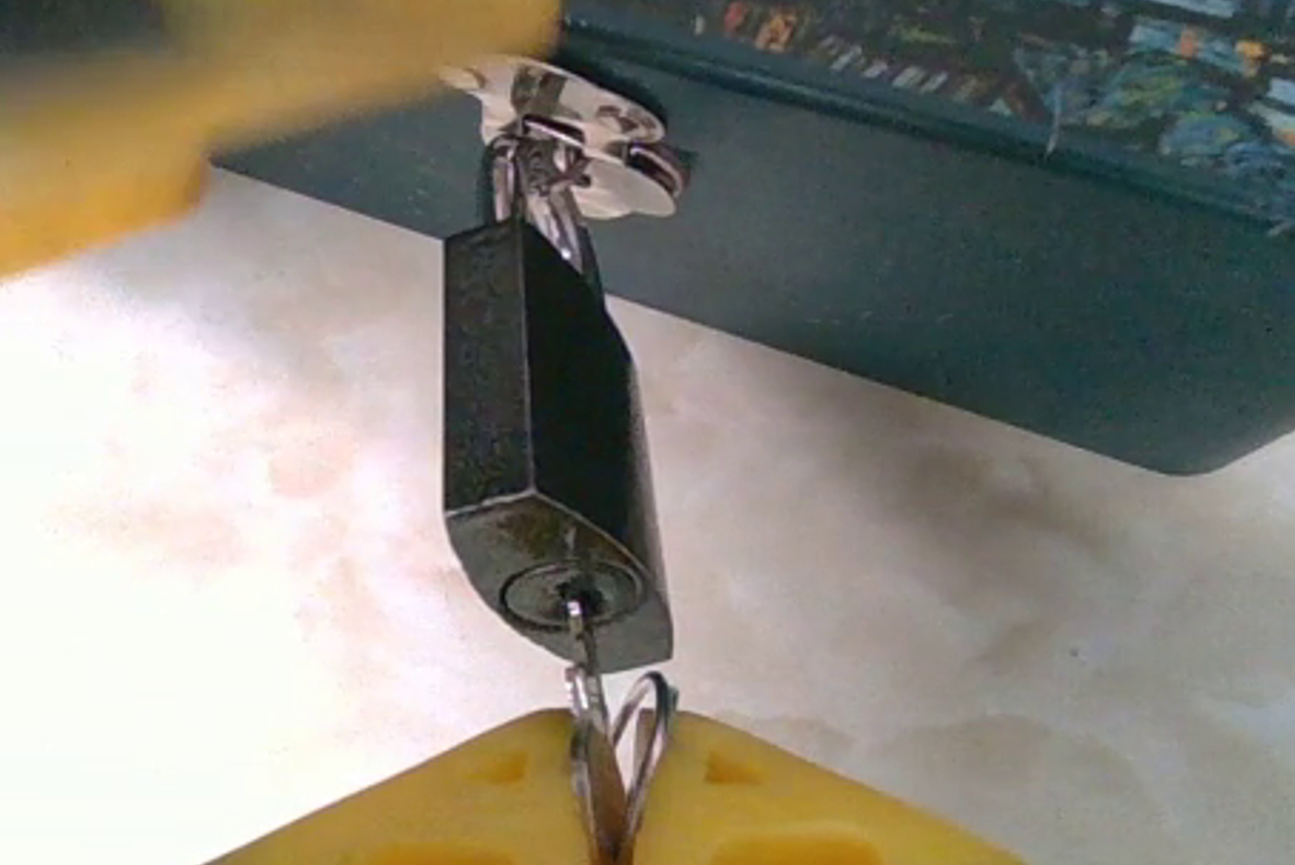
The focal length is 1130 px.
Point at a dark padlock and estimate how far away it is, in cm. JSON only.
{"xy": [546, 461], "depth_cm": 7.9}
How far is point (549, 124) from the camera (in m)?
0.10
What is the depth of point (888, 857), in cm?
6.8
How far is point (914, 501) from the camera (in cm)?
14.9
